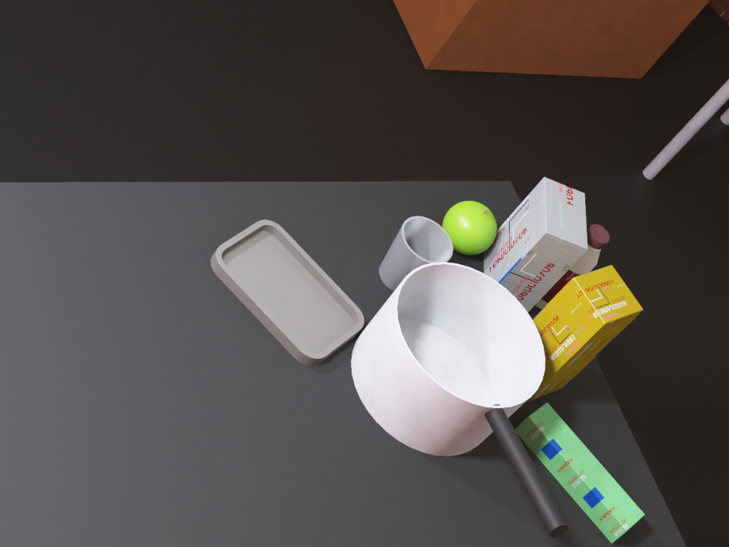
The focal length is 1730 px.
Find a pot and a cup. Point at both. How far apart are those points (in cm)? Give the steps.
Pot: at (463, 357), depth ≈ 213.3 cm
Cup: at (414, 249), depth ≈ 216.4 cm
Gap in the image plane ≈ 14.5 cm
Depth gap = 216.4 − 213.3 = 3.1 cm
Total distance = √(gap in the image plane² + depth gap²) = √(14.5² + 3.1²) = 14.8 cm
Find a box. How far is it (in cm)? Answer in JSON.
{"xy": [581, 324], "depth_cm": 204.7}
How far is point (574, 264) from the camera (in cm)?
219.3
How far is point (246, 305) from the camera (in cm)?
201.7
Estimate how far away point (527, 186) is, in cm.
359.3
